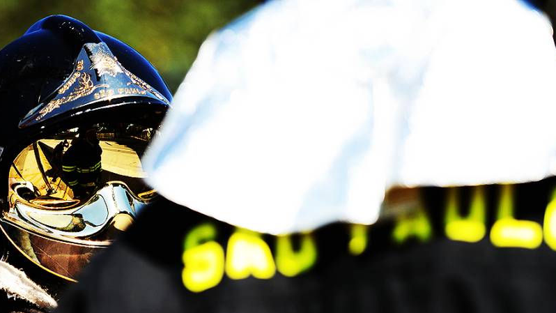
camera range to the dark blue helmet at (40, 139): 130 cm.
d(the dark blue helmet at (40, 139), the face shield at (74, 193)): 7 cm.
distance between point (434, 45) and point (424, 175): 8 cm.
